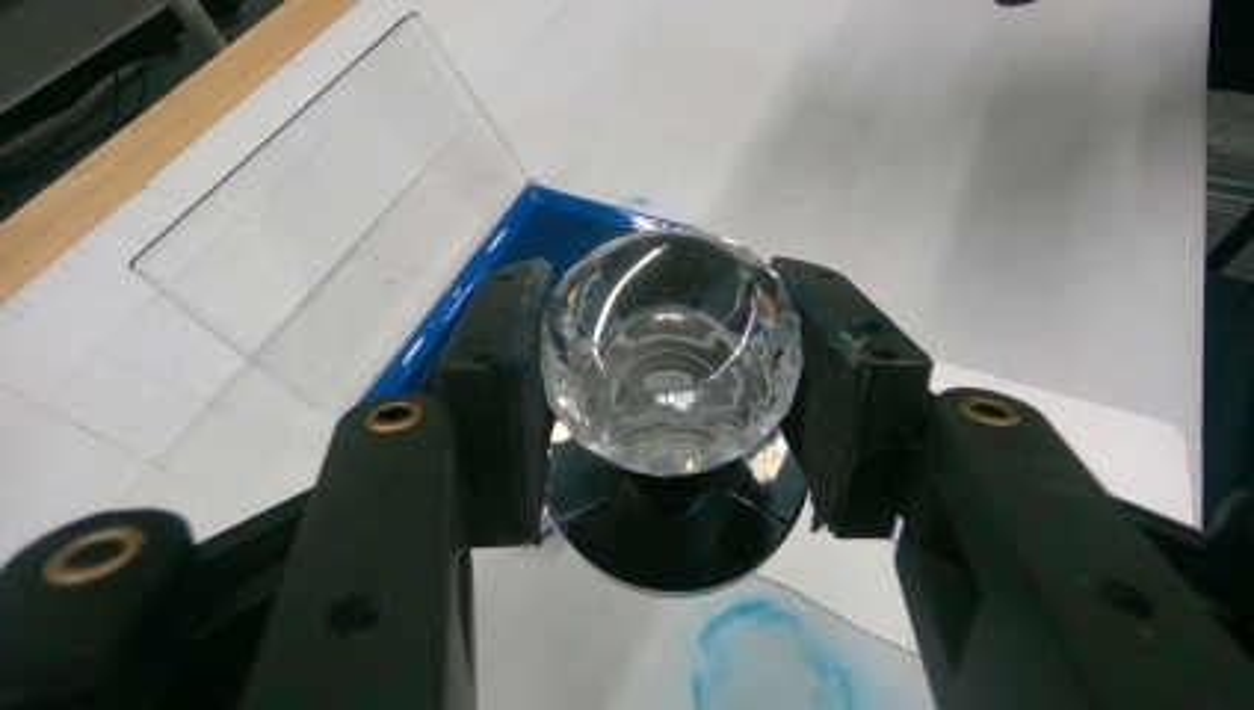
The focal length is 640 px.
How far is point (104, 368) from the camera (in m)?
0.283
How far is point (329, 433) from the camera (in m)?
0.252
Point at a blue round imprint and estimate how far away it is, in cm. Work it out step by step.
Location: (767, 667)
Edge pixels: (699, 655), (832, 655)
Apparent size = 832 - 699 = 133 px
Real size ≈ 3.9 cm
Distance from the camera = focal length * real size / apparent size = 640 * 3.9 / 133 = 18.8 cm
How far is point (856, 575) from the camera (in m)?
0.201
